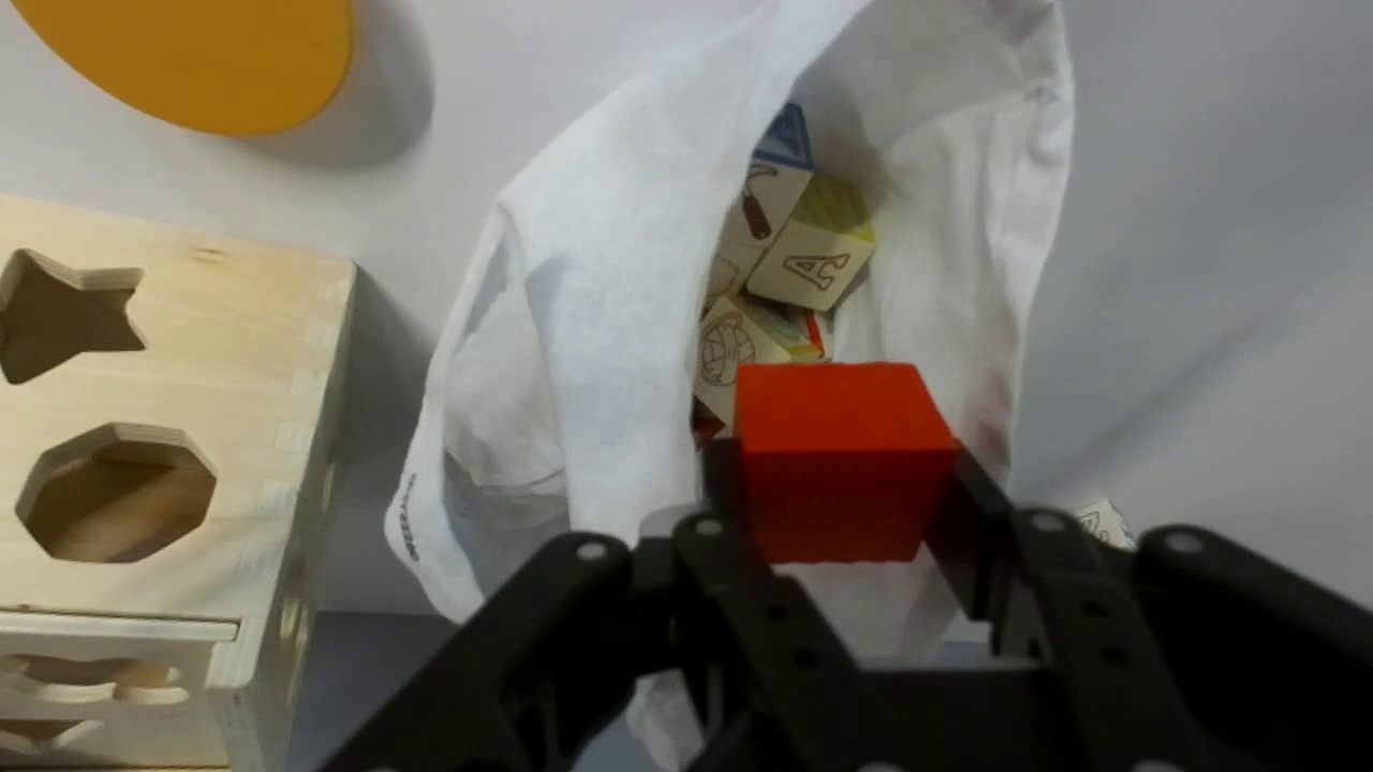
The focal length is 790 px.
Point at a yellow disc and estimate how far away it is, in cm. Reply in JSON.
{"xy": [204, 53], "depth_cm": 18.5}
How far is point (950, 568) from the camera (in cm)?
14.9
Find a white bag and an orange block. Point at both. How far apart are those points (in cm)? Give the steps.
White bag: pixel (622, 321), depth ~ 16.4 cm
Orange block: pixel (847, 461), depth ~ 14.7 cm
Difference in the image plane ~ 5.2 cm
Depth difference = 16.4 - 14.7 = 1.7 cm
Distance = sqrt(difference in the image plane**2 + depth difference**2) = sqrt(5.2**2 + 1.7**2) = 5.5 cm
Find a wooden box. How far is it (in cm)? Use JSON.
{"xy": [247, 321], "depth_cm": 23.6}
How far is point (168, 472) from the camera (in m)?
0.327
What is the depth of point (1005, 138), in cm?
16.6
